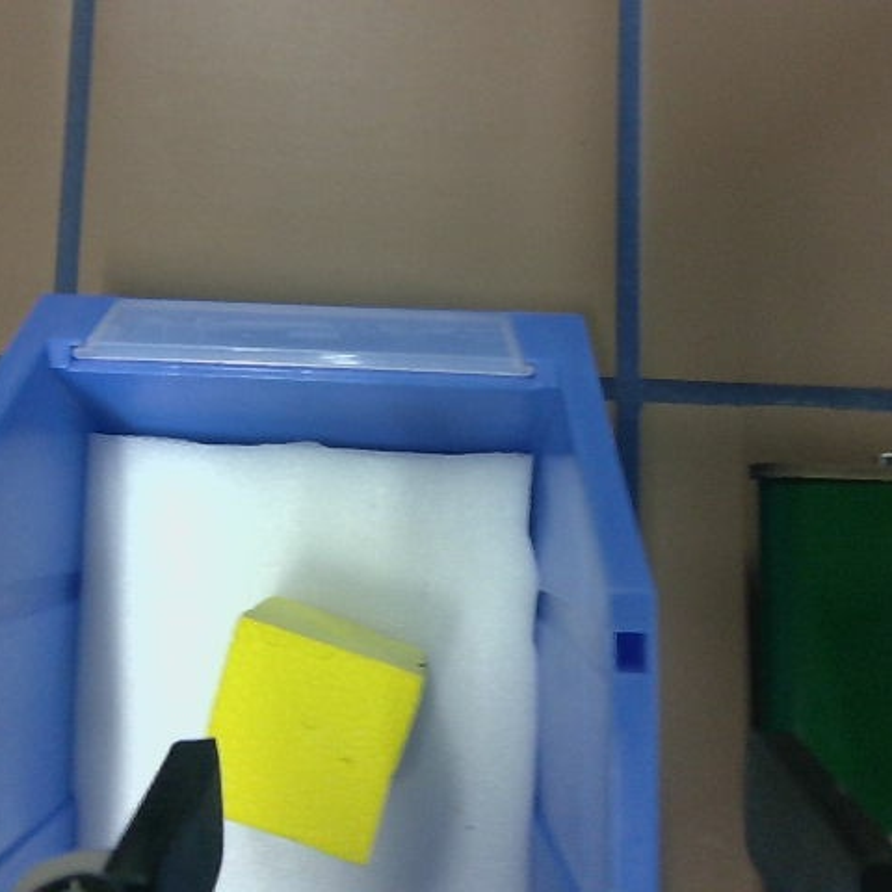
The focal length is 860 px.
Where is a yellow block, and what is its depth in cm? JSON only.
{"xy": [318, 727], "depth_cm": 26.0}
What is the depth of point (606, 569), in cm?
22.5
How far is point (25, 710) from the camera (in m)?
0.286
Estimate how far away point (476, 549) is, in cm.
32.6
